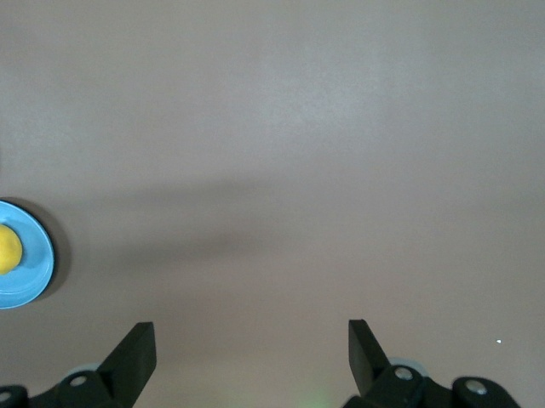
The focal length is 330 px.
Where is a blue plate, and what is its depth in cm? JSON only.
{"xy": [34, 281], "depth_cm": 58.1}
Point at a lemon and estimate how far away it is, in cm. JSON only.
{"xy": [7, 250], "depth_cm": 53.0}
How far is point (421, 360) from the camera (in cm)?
64.8
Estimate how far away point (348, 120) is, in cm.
55.3
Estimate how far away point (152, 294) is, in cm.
60.4
